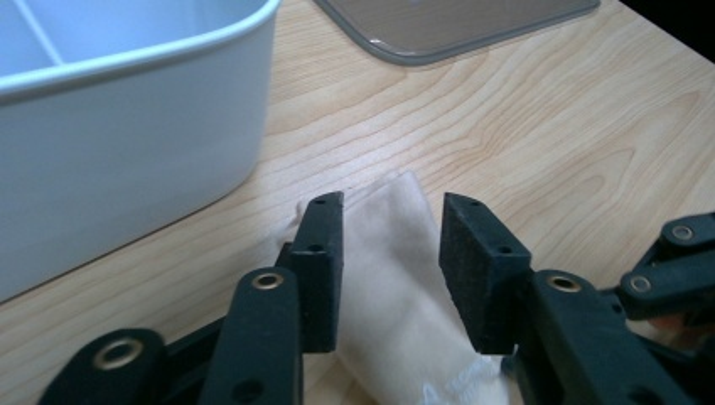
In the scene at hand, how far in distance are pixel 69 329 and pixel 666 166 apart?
1.086 feet

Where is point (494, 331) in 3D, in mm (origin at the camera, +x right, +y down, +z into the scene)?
(29, 27, 77)

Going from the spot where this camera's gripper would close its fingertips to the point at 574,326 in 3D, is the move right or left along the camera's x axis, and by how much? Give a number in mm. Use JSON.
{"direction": "right", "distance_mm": 24}

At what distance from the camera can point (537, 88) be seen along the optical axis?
0.26 metres

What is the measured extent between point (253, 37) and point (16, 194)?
0.215 feet

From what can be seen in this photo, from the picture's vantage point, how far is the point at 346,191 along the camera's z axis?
167mm

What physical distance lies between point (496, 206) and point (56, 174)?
0.567 ft

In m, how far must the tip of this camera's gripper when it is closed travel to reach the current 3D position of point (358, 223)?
0.01

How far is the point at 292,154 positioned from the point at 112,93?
0.10 meters

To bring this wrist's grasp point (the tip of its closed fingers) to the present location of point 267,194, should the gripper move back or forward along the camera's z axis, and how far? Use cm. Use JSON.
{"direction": "forward", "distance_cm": 4.3}

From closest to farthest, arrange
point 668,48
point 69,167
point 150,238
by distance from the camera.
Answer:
point 69,167 < point 150,238 < point 668,48

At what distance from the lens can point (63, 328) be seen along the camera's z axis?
11.2 centimetres

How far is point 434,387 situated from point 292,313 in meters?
0.05

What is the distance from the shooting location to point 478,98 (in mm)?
231

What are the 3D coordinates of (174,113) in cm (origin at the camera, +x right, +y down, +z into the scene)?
(-4.7, -2.3, 9.3)

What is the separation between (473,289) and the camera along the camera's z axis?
8.1 cm

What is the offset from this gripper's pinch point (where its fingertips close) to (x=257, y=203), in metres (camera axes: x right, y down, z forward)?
(-0.051, -0.007, 0.039)

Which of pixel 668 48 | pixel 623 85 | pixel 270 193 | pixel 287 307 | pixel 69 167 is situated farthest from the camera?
pixel 668 48

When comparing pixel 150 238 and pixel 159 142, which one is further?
pixel 150 238

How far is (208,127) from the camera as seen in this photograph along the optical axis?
0.348ft

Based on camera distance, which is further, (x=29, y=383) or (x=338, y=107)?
(x=338, y=107)

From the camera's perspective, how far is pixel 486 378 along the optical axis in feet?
0.31

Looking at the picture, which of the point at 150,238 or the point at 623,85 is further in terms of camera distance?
the point at 623,85

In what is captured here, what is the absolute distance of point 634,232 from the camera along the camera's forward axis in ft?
0.66

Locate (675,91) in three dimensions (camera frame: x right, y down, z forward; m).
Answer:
(0.270, -0.094, 0.309)

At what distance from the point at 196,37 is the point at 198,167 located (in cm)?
4.8

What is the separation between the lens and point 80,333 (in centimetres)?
11.3
